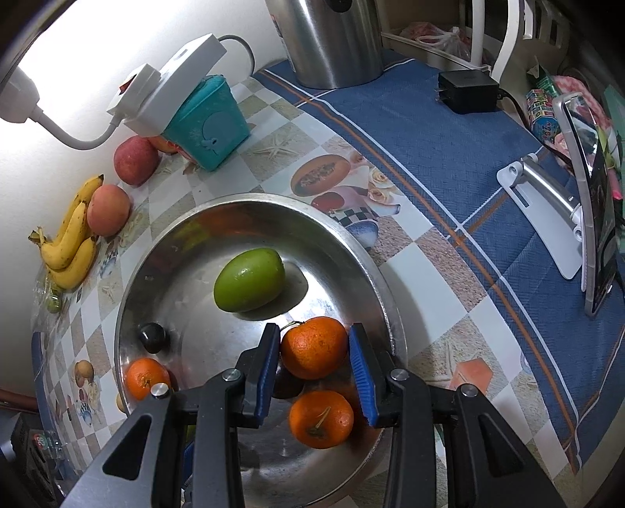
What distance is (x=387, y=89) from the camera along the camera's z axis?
0.215 meters

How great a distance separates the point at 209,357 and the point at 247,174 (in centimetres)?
16.9

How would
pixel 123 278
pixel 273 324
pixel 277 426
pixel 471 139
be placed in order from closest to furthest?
pixel 273 324
pixel 277 426
pixel 471 139
pixel 123 278

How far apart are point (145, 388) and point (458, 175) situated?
1.005ft

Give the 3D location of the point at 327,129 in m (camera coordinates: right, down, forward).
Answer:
(0.016, -0.137, 0.207)

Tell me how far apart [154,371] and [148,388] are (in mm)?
16

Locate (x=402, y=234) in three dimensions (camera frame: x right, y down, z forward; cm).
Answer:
(6.4, -2.4, 15.7)

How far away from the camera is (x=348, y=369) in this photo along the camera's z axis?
0.138 meters

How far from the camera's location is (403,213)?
0.530ft

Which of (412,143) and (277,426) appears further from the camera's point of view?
(412,143)

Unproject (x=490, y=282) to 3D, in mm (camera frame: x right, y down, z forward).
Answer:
(123, 9, 131)

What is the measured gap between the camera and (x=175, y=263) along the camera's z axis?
187 millimetres

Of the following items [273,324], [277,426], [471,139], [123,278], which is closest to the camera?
[273,324]

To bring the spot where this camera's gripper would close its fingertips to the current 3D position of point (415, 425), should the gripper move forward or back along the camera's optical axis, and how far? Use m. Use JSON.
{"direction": "back", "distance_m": 0.077}

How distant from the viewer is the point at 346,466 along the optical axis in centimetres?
10.1

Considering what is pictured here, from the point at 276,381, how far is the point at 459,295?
0.419 ft

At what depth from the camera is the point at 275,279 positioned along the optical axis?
0.144 meters

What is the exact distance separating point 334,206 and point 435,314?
0.106m

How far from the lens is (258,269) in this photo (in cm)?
14.2

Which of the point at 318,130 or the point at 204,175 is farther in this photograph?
the point at 204,175

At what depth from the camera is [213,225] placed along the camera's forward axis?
0.581ft

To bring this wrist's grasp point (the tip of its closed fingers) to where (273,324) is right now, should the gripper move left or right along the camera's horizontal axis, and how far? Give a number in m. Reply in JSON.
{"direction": "left", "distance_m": 0.020}

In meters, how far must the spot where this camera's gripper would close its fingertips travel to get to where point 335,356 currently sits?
0.020

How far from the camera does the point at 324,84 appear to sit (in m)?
0.234

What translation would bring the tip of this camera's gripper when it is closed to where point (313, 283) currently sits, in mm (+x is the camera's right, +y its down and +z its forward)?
(1, -27, 32)

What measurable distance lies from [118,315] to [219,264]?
0.115 m

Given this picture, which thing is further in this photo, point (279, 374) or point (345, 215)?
point (345, 215)
